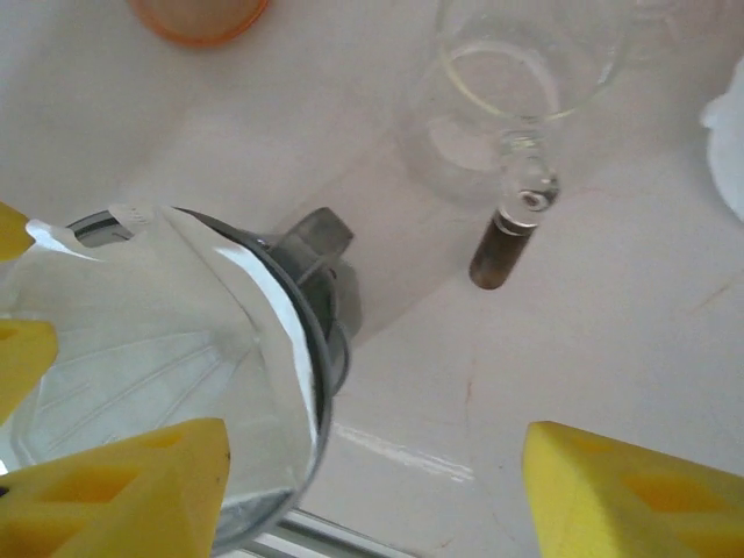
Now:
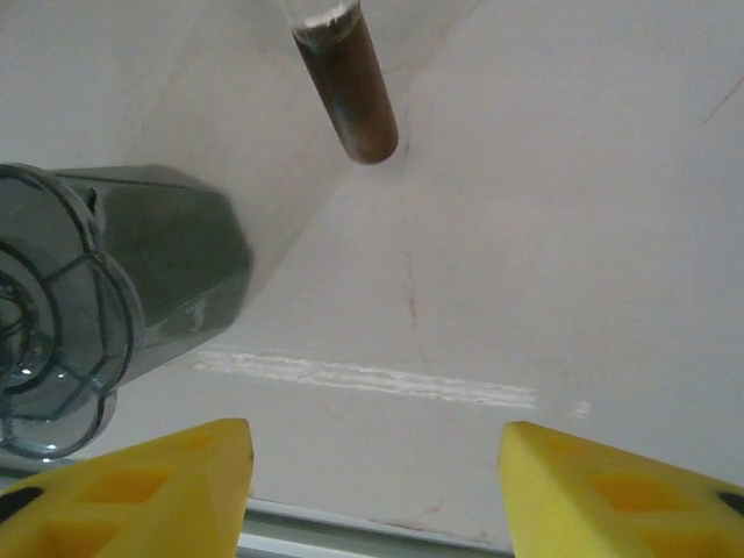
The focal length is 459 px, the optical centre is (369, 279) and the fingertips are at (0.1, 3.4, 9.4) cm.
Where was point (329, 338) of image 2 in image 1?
[401, 396]
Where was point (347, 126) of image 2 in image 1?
[487, 267]
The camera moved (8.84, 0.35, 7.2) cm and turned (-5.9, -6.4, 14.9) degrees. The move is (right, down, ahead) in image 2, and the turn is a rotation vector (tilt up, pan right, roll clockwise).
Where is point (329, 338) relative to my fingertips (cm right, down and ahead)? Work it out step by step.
Match in image 1: (401, 396)
Lens distortion: small
With the camera's turn undone = (401, 396) rotated by (5.9, 6.4, -14.9) degrees = (475, 330)
Parallax in x = 475 - 329 = 146 px
Pixels from centre = 475 - 369 = 106 px
Depth = (focal length * move right - pixels from centre * move ahead) / parallax = (459 * 8.84 - 106 * 7.2) / 146 = (4057.56 - 763.2) / 146 = 3294.36 / 146 = 22.6 cm
Right of the camera = (x - centre x) * depth / focal length = (329 - 369) * 22.6 / 459 = -2.0 cm
Down from the camera = (y - centre y) * depth / focal length = (338 - 279) * 22.6 / 459 = 2.9 cm
Offset = (right, down, depth) - fingertips = (-2.0, 2.9, 22.6) - (0.1, 3.4, 9.4) = (-2.1, -0.5, 13.2) cm
Between the fingers? no
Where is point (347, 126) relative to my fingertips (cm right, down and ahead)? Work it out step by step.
Match in image 1: (487, 267)
Lens distortion: small
With the camera's turn undone = (487, 267) rotated by (5.9, 6.4, -14.9) degrees = (531, 180)
Parallax in x = 531 - 347 = 184 px
Pixels from centre = 531 - 369 = 162 px
Depth = (focal length * move right - pixels from centre * move ahead) / parallax = (459 * 8.84 - 162 * 7.2) / 184 = (4057.56 - 1166.4) / 184 = 2891.16 / 184 = 15.7 cm
Right of the camera = (x - centre x) * depth / focal length = (347 - 369) * 15.7 / 459 = -0.8 cm
Down from the camera = (y - centre y) * depth / focal length = (126 - 279) * 15.7 / 459 = -5.2 cm
Offset = (right, down, depth) - fingertips = (-0.8, -5.2, 15.7) - (0.1, 3.4, 9.4) = (-0.9, -8.6, 6.3) cm
Between the fingers? no
